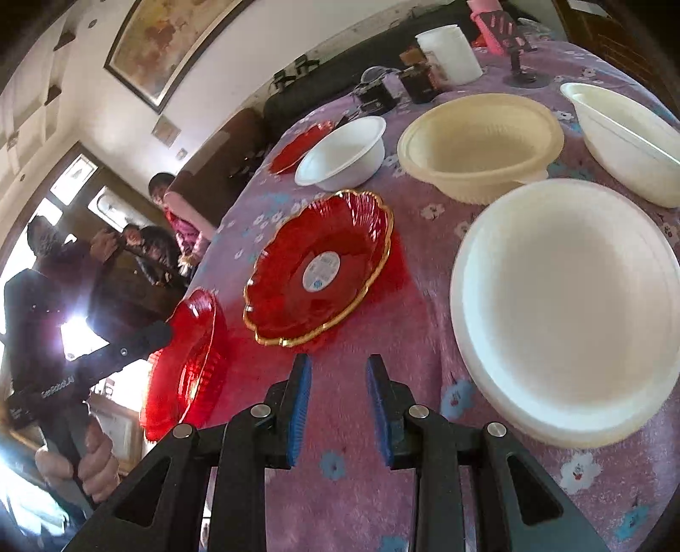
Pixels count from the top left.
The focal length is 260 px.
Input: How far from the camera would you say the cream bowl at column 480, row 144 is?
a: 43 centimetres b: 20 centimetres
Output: b
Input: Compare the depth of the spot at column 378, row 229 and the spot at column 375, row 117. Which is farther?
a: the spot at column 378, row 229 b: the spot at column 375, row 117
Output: b
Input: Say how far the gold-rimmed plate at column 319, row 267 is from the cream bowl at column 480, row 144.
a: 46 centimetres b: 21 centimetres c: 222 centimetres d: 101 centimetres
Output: b
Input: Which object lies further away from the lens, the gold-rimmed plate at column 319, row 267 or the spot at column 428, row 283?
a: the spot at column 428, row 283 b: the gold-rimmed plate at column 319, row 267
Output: b
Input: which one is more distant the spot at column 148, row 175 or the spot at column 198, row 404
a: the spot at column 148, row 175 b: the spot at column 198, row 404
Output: a
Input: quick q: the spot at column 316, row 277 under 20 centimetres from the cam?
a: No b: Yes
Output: a
